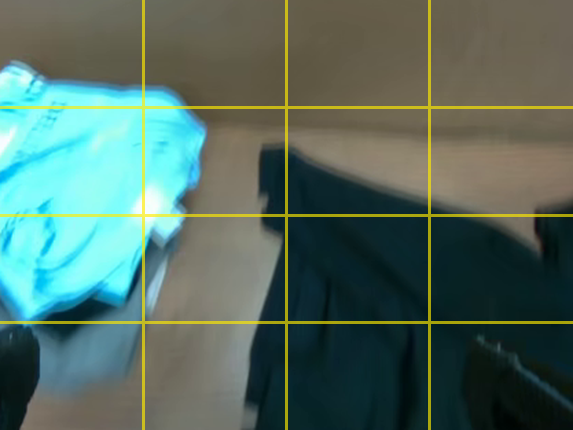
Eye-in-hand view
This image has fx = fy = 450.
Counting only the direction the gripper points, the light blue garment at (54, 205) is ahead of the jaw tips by 10 inches.
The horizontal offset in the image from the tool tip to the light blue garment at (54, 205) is 6 inches to the left.
